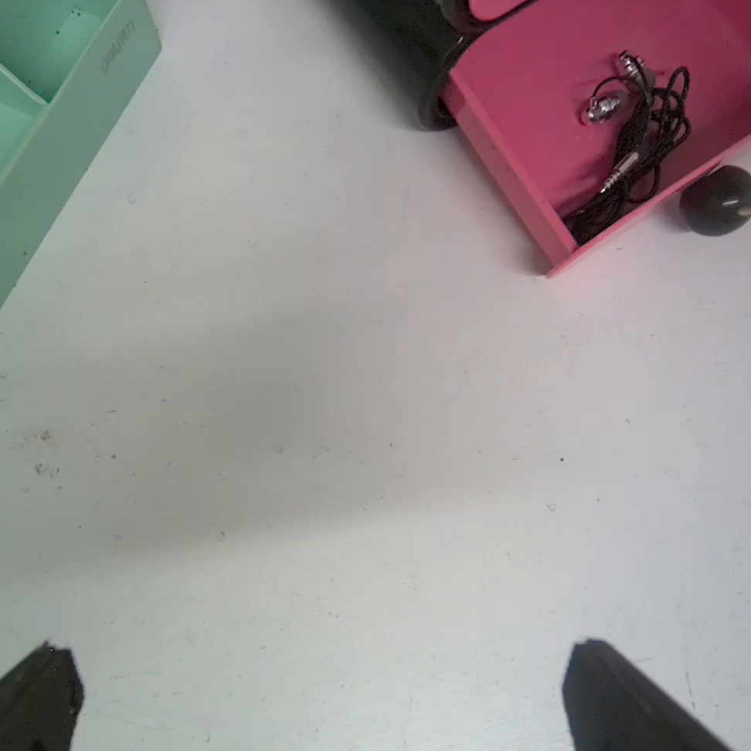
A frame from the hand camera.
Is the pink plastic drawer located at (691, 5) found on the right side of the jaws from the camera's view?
yes
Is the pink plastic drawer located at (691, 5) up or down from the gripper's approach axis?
It's up in the gripper's frame.
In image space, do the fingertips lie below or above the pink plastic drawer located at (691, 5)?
In the picture, the fingertips are below the pink plastic drawer located at (691, 5).
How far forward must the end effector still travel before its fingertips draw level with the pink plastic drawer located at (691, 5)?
About 281 mm, forward only.
